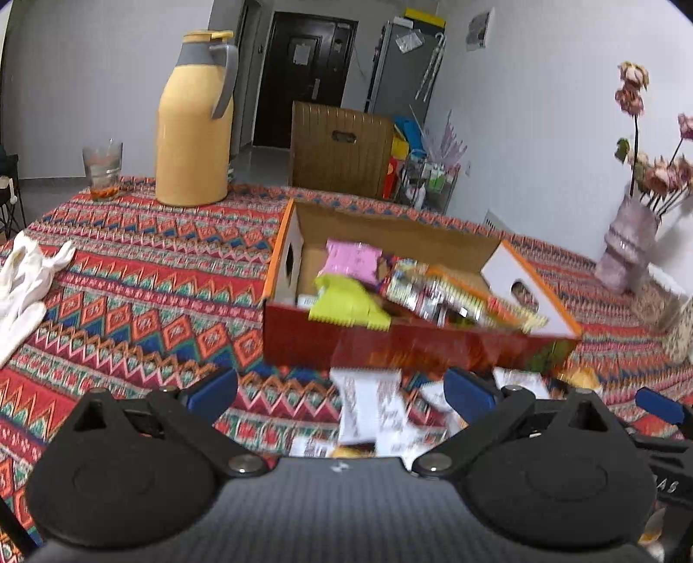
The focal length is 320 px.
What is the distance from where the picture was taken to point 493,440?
0.218 feet

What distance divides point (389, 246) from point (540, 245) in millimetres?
501

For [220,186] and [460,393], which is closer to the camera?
[460,393]

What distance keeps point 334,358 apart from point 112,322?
22.3 centimetres

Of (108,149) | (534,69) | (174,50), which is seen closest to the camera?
(108,149)

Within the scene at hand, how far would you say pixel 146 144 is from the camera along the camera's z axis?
226.9 cm

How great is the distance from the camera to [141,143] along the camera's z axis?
88.86 inches

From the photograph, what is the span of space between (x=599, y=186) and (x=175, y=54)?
9.551 feet

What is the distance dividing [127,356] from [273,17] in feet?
16.395

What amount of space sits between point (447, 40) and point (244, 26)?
2.200m

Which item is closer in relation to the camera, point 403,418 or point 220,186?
point 403,418

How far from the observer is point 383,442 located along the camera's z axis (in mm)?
199

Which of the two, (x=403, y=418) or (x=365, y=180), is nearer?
(x=403, y=418)

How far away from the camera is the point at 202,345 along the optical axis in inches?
10.69

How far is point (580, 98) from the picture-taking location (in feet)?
2.717

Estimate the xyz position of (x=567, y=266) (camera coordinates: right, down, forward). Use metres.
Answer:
(0.547, -0.054, 0.646)

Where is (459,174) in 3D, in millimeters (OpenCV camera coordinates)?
(775, -751, 1932)

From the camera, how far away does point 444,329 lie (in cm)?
24.7

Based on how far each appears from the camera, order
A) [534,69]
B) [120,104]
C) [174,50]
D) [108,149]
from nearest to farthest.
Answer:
[108,149] < [534,69] < [174,50] < [120,104]

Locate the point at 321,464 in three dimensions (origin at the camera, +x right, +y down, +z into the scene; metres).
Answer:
(-0.004, 0.036, 0.059)

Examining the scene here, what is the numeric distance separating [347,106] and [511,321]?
4745mm

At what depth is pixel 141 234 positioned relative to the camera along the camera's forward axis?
0.406m

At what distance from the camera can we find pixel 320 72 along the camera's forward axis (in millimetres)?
3864
